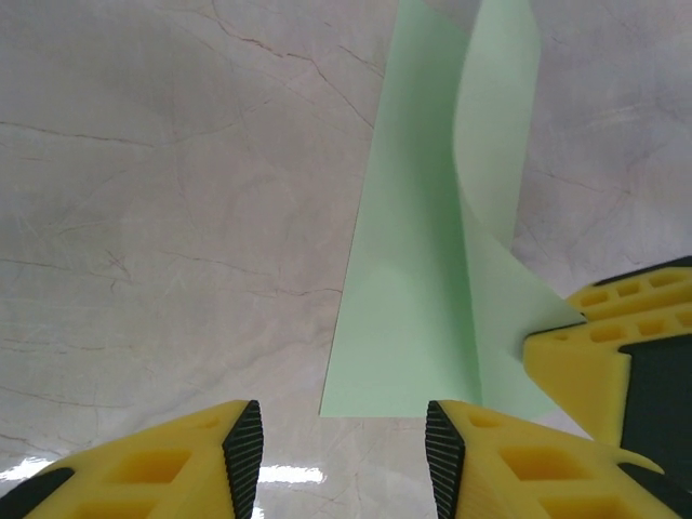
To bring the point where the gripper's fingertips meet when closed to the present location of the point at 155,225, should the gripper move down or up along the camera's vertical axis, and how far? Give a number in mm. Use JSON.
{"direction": "up", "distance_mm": 47}

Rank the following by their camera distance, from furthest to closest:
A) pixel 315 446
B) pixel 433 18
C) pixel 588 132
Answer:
1. pixel 588 132
2. pixel 433 18
3. pixel 315 446

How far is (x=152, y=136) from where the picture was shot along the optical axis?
137 millimetres

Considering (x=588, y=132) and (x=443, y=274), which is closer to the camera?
(x=443, y=274)

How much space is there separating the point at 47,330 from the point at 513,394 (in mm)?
174

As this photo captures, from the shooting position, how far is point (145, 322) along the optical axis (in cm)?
13.8

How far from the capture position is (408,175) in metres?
0.194

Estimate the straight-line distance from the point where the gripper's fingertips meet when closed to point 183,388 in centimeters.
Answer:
7.6

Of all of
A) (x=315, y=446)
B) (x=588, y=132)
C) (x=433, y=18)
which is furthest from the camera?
(x=588, y=132)

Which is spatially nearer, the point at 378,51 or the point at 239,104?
the point at 239,104

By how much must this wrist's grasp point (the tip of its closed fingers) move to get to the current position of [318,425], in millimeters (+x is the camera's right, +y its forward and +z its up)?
(-10, 81, -32)

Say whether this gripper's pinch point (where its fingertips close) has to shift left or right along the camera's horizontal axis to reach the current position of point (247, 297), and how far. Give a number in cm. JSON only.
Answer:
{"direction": "left", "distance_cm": 3.5}

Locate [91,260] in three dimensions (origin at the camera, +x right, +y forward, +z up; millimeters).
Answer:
(-76, 129, 0)

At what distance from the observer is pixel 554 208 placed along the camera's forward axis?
0.256 m

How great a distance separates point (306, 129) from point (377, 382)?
0.368 ft

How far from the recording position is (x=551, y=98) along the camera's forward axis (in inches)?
9.88

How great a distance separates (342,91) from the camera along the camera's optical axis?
174 mm

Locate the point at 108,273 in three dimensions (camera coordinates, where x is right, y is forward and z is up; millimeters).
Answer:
(-72, 132, -4)

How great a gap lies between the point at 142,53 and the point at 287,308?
0.100 m

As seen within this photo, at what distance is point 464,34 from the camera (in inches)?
8.26

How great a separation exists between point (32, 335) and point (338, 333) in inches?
4.14

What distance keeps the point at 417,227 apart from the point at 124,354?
0.430 ft

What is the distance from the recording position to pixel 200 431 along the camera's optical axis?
0.074 meters

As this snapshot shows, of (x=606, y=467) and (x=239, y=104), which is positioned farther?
(x=239, y=104)

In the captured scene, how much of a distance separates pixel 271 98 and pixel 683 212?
14.70 inches

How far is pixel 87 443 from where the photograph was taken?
13.0 centimetres

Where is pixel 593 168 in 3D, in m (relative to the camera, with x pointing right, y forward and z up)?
(0.167, 0.278, 0.061)
